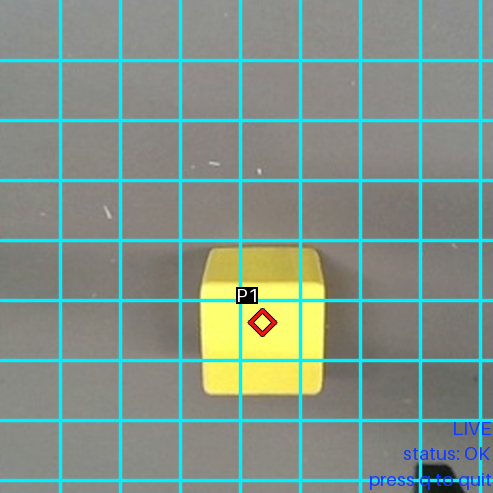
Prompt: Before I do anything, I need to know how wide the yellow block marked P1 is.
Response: 5.0 centimetres

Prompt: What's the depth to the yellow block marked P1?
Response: 28.8 centimetres

